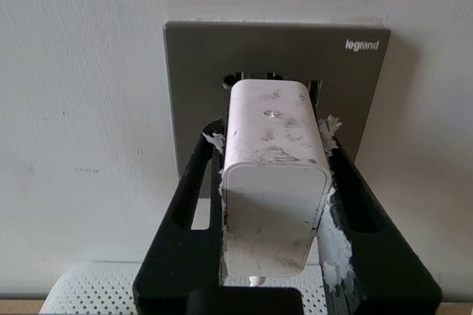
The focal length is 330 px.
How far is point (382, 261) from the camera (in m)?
0.07
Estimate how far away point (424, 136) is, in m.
0.16
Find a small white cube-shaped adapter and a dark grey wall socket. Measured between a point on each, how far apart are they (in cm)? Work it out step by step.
Small white cube-shaped adapter: at (276, 183), depth ≈ 8.8 cm
Dark grey wall socket: at (328, 54), depth ≈ 12.9 cm
Gap in the image plane ≈ 5.2 cm
Depth gap = 12.9 - 8.8 = 4.1 cm
Straight-line distance = sqrt(gap in the image plane^2 + depth gap^2) = sqrt(5.2^2 + 4.1^2) = 6.6 cm
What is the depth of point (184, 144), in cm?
14.9
